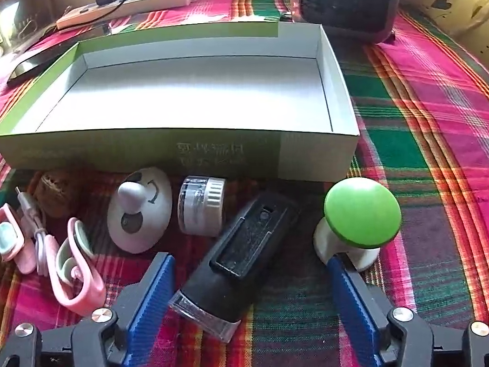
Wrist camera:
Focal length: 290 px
**Question:** Suppose the green-capped knob gets flicked horizontally so it crosses the whole picture before leaving. Does it go right or left?
**Answer:** left

**Question:** Is a small leftward camera yaw a good way to centre the green-capped knob?
**Answer:** no

